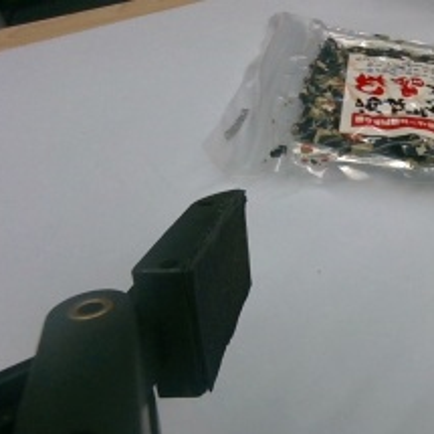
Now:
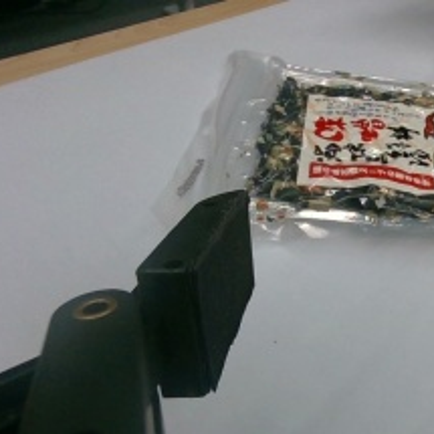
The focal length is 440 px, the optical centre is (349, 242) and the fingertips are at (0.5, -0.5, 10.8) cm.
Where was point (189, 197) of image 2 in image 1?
[236, 141]
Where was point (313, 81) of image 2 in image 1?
[353, 43]
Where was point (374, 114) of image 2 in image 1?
[413, 73]
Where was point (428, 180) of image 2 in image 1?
out of view
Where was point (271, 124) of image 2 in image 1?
[313, 78]
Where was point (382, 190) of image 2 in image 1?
[422, 139]
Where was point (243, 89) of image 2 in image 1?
[285, 47]
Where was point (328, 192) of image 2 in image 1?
[368, 140]
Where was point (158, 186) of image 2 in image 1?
[208, 127]
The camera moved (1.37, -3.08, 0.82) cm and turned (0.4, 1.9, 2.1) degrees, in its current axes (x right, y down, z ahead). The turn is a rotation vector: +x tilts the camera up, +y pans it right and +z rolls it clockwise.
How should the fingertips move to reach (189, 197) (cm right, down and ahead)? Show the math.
Match in image 1: (236, 141)
Lens distortion: small
Without the rotation = (236, 141) rotated by (-0.4, -1.9, -2.1) degrees = (217, 148)
Shift in y = 148 - 197 = -49 px
Pixels from centre = 148 - 242 = -94 px
Depth = (focal length * move down - pixels from centre * move ahead) / shift = (440 * (-3.08) - (-94) * 0.82) / (-49) = (-1355.2 - (-77.08)) / (-49) = -1278.12 / (-49) = 26.1 cm
Right of the camera = (x - centre x) * depth / focal length = (189 - 349) * 26.1 / 440 = -9.5 cm
Down from the camera = (y - centre y) * depth / focal length = (197 - 242) * 26.1 / 440 = -2.7 cm
Offset = (right, down, depth) - fingertips = (-9.5, -2.7, 26.1) - (0.5, -0.5, 10.8) = (-10.0, -2.2, 15.3) cm
Between the fingers? no
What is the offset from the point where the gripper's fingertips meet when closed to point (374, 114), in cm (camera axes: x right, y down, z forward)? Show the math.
Match in image 1: (413, 73)
Lens distortion: small
Without the rotation = (413, 73) rotated by (-0.4, -1.9, -2.1) degrees = (392, 75)
Shift in y = 75 - 114 = -39 px
Pixels from centre = 75 - 242 = -167 px
Depth = (focal length * move down - pixels from centre * move ahead) / shift = (440 * (-3.08) - (-167) * 0.82) / (-39) = (-1355.2 - (-136.94)) / (-39) = -1218.26 / (-39) = 31.2 cm
Right of the camera = (x - centre x) * depth / focal length = (374 - 349) * 31.2 / 440 = 1.8 cm
Down from the camera = (y - centre y) * depth / focal length = (114 - 242) * 31.2 / 440 = -9.1 cm
Offset = (right, down, depth) - fingertips = (1.8, -9.1, 31.2) - (0.5, -0.5, 10.8) = (1.3, -8.6, 20.4) cm
Between the fingers? no
